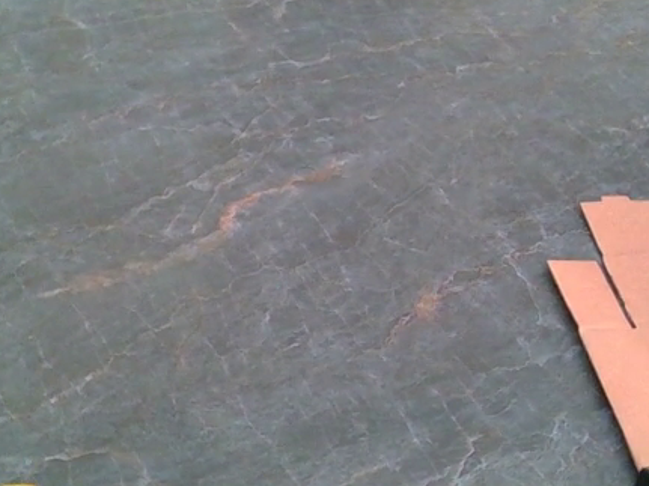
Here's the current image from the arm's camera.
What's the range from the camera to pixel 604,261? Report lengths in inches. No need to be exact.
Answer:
around 13 inches
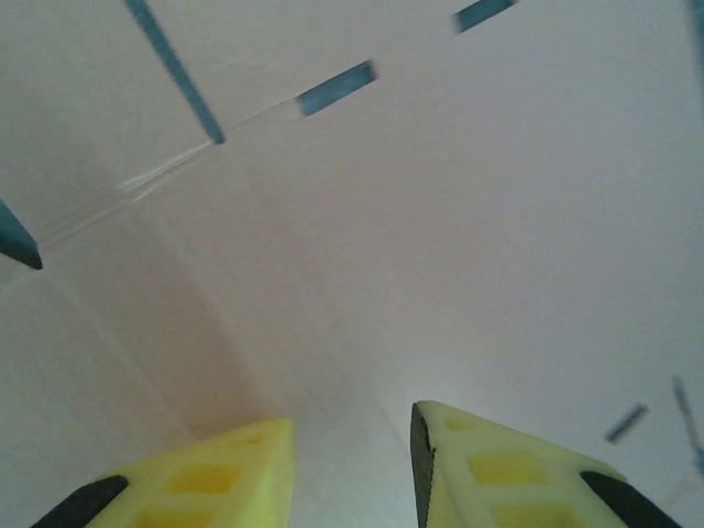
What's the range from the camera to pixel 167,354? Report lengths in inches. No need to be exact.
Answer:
around 4 inches
